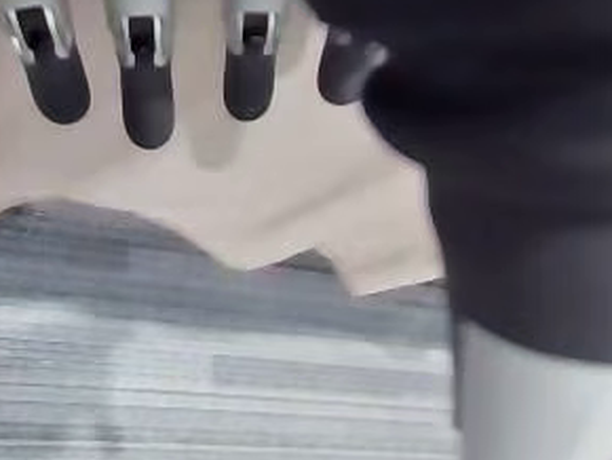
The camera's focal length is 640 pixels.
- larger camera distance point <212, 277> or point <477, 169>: Point <212, 277>
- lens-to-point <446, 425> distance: 0.868 metres
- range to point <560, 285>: 0.066 metres
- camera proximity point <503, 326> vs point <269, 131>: Point <503, 326>
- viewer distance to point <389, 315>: 0.839 metres
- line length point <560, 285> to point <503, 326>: 0.008 metres
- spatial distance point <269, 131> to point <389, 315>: 0.626 metres
